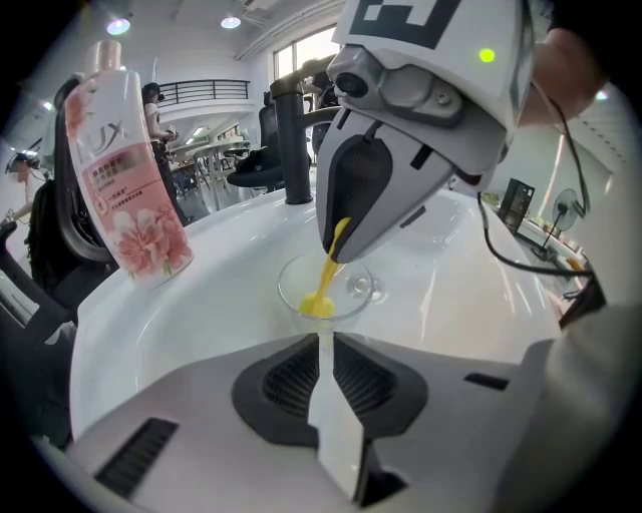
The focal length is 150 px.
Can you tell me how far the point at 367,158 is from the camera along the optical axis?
9.2cm

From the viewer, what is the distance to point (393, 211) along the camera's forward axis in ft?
0.258

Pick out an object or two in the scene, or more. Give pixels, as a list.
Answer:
- brush [318, 299]

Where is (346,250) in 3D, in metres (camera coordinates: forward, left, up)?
(0.109, -0.017, 0.004)

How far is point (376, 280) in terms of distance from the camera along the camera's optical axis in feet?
0.863

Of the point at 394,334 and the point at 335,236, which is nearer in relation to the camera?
the point at 335,236

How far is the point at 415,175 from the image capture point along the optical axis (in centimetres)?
6.4

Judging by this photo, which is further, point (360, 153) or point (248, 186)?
point (248, 186)

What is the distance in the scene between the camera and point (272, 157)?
93.2cm

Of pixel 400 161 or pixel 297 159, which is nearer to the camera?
pixel 400 161

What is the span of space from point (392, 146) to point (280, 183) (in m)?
1.070

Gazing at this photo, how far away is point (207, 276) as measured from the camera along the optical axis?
110 millimetres

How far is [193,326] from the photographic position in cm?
8.2

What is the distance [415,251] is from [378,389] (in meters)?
0.319

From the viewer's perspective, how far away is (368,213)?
0.293 ft

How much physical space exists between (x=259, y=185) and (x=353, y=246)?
1.047 meters

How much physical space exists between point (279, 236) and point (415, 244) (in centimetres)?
30.6

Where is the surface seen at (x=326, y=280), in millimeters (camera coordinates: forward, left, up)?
(134, -3, -21)
